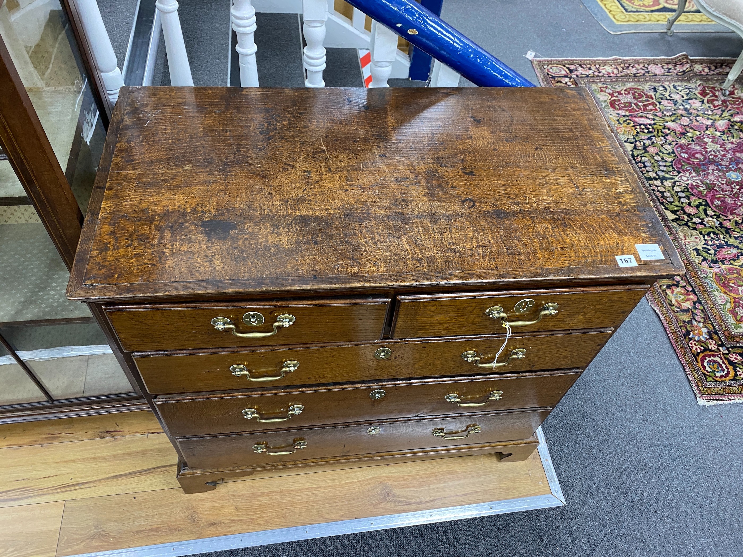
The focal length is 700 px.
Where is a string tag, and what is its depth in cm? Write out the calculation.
Pixel: (504, 343)
Endpoints: (493, 367), (510, 325)
Apparent size = √((510 − 493)² + (367 − 325)²) = 45 px
Physical size ≈ 7.7 cm
Depth = focal length × physical size / apparent size = 700 × 7.7 / 45 = 119.8 cm
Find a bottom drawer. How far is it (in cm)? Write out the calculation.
Pixel: (358, 438)
Endpoints: (183, 453), (542, 420)
Apparent size = √((542 − 183)² + (453 − 420)²) = 361 px
Physical size ≈ 74.5 cm
Depth = focal length × physical size / apparent size = 700 × 74.5 / 361 = 144.5 cm
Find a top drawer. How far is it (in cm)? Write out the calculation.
Pixel: (247, 323)
Endpoints: (113, 327), (383, 318)
Apparent size = √((383 − 113)² + (327 − 318)²) = 270 px
Physical size ≈ 40.6 cm
Depth = focal length × physical size / apparent size = 700 × 40.6 / 270 = 105.3 cm
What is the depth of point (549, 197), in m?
1.13
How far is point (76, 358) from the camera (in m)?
1.45
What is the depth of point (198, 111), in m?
1.18
